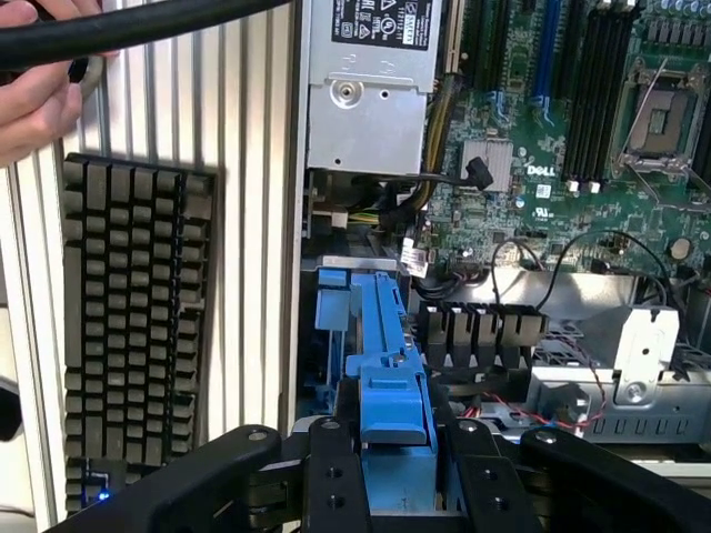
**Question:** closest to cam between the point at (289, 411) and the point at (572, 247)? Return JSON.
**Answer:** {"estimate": "point at (289, 411)"}

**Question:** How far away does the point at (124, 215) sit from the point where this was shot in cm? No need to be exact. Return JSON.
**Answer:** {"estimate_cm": 37}

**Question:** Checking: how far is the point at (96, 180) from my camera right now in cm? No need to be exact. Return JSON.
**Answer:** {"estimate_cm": 36}

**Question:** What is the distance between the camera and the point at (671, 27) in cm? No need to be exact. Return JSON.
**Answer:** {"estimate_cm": 37}

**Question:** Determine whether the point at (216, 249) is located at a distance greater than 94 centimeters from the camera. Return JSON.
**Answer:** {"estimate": false}

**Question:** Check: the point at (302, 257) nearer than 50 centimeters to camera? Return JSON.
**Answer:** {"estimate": true}

